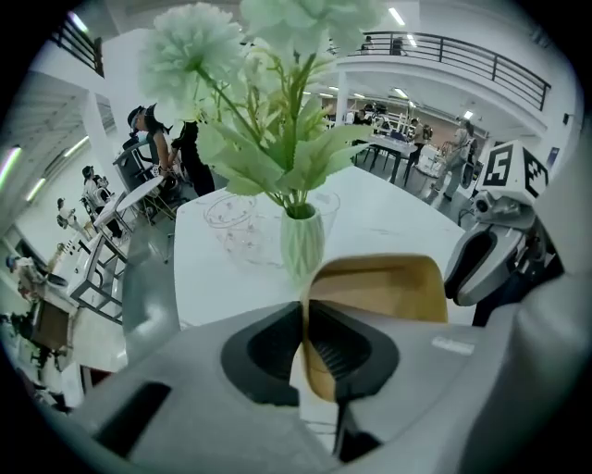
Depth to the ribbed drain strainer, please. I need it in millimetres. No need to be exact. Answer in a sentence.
I don't see the ribbed drain strainer anywhere in the frame.
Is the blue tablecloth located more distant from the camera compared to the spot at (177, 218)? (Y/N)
No blue tablecloth in view, so I can't say.
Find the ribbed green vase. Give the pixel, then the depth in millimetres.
(301, 245), 139mm
